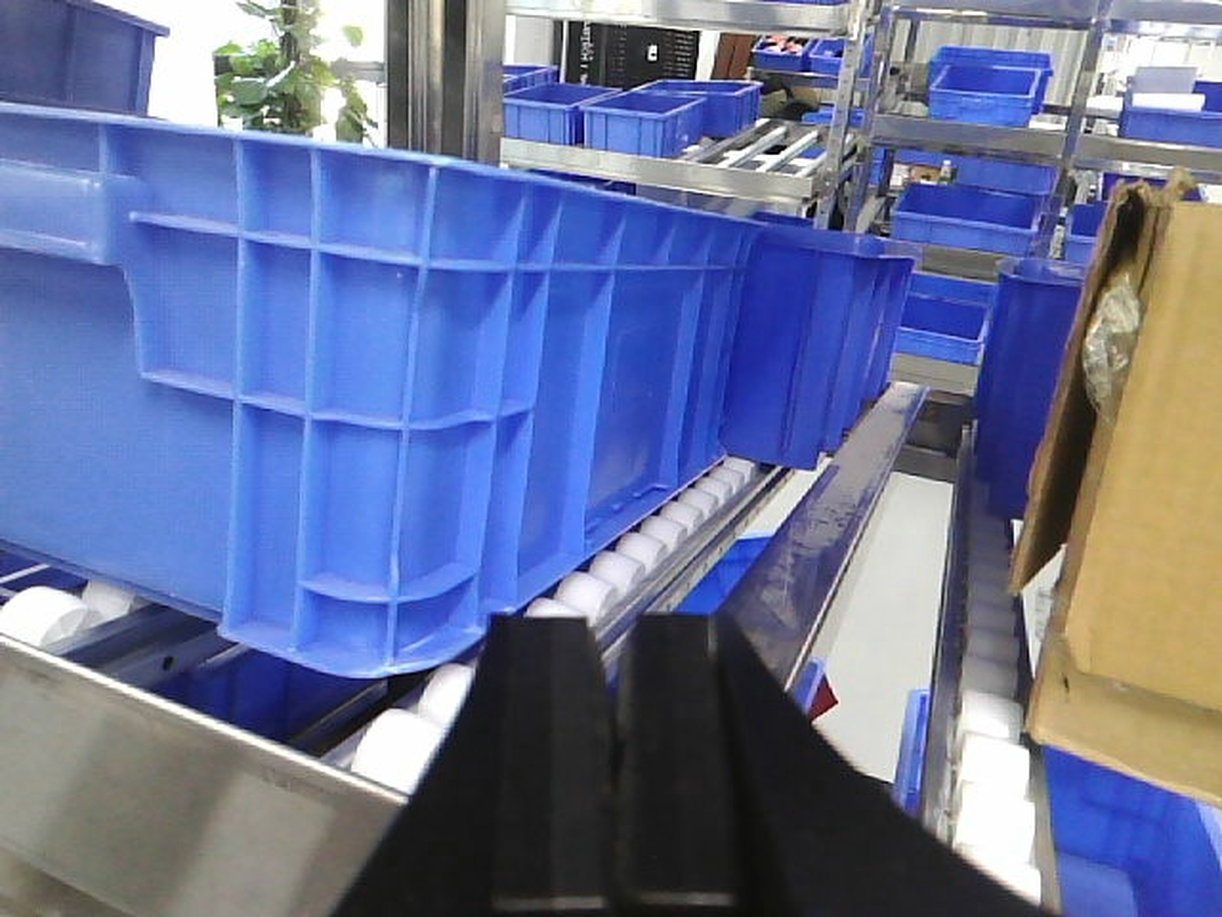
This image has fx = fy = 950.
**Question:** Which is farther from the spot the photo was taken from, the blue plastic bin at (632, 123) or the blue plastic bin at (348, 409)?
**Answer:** The blue plastic bin at (632, 123).

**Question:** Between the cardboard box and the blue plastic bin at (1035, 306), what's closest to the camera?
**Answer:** The cardboard box.

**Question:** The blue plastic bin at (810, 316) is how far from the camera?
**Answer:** 66.0 cm.

